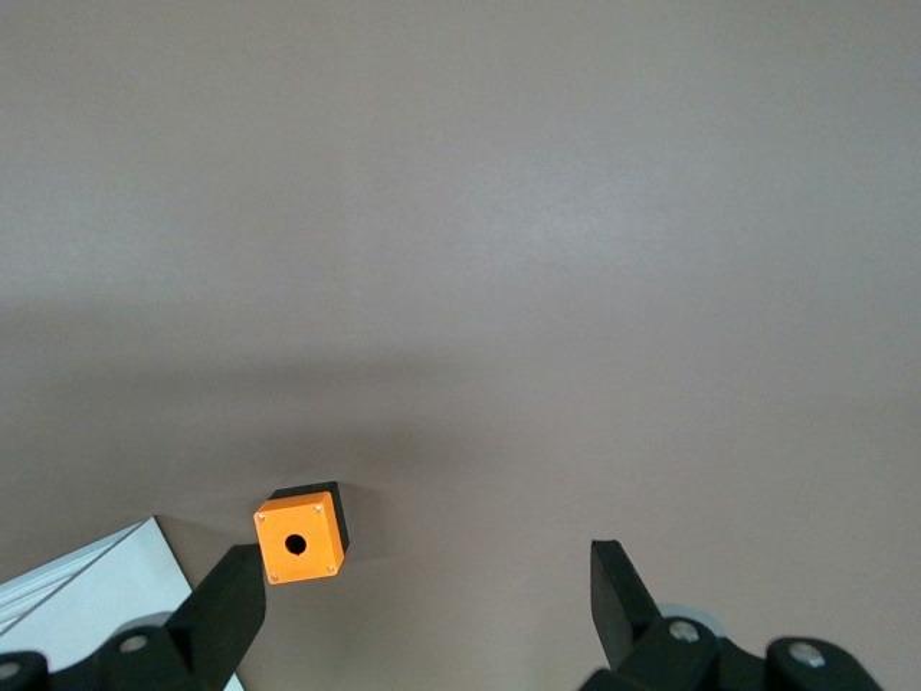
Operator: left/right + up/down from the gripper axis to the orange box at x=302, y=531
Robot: You'd move 146 millimeters to the left and 168 millimeters down.
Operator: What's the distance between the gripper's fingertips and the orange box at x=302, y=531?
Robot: 436 millimeters in a straight line.
